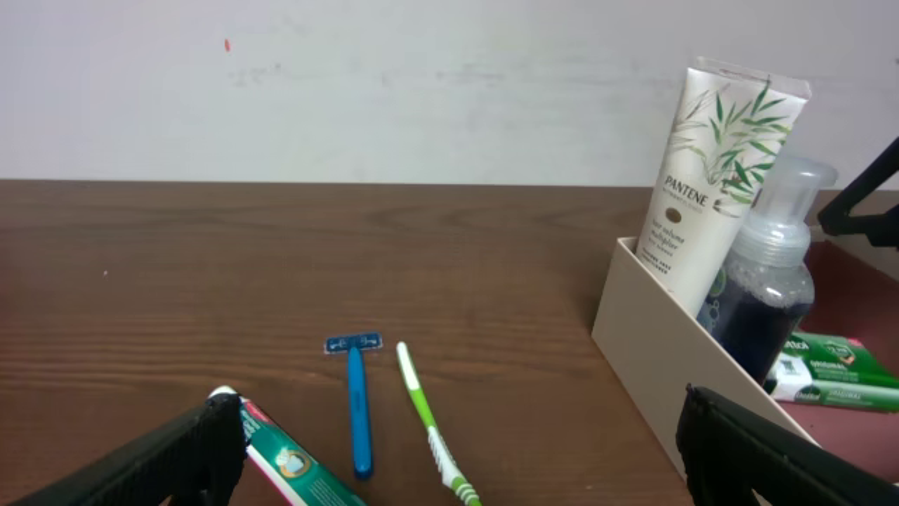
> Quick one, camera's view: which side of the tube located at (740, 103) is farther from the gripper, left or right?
Right.
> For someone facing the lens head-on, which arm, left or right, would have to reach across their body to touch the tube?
Right.
